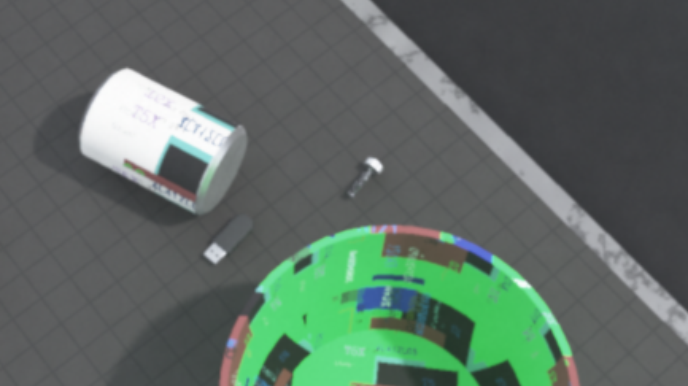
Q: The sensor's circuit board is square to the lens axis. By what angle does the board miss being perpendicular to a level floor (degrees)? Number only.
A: 67
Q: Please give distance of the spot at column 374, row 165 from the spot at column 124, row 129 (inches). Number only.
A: 7.7
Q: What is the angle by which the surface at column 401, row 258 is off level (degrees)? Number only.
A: 82
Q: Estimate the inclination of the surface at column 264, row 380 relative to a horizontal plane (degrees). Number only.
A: 72
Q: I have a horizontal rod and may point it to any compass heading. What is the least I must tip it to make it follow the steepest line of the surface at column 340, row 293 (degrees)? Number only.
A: 75
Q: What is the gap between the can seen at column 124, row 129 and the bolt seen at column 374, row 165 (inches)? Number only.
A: 3.3
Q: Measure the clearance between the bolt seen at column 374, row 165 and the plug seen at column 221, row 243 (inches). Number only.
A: 3.0
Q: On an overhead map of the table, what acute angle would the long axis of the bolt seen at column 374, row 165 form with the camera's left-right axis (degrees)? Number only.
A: 54
